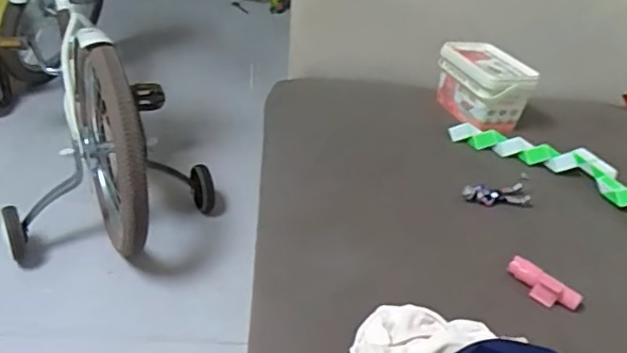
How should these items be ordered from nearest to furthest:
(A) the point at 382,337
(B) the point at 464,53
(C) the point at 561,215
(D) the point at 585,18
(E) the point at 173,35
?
(A) the point at 382,337, (C) the point at 561,215, (B) the point at 464,53, (D) the point at 585,18, (E) the point at 173,35

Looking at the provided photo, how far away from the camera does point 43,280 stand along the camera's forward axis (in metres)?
1.253

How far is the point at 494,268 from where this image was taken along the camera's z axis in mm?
780

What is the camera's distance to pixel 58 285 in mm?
1250

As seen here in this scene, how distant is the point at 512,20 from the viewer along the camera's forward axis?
4.094ft

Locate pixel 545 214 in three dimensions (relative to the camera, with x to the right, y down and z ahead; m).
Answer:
(0.337, 0.055, 0.859)

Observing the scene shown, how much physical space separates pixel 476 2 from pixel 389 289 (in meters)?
0.766

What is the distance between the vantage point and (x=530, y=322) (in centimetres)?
72.0

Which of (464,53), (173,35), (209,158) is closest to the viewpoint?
(464,53)

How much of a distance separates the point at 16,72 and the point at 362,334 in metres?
1.478

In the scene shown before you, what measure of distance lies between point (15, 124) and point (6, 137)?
4.3cm

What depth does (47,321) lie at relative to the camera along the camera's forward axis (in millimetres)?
1229

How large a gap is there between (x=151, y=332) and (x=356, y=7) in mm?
796

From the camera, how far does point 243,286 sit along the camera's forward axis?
3.964 ft

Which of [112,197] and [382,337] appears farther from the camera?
[112,197]

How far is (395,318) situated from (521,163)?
1.469 ft

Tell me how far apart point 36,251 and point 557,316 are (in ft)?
3.348

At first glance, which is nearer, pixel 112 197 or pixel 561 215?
pixel 561 215

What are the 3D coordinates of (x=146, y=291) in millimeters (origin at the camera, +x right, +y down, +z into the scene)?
(-355, 245, 1256)

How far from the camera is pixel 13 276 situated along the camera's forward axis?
1250 millimetres

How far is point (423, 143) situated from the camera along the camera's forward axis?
3.330 ft

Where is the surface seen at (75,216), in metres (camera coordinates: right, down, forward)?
(-0.526, 0.088, 1.312)
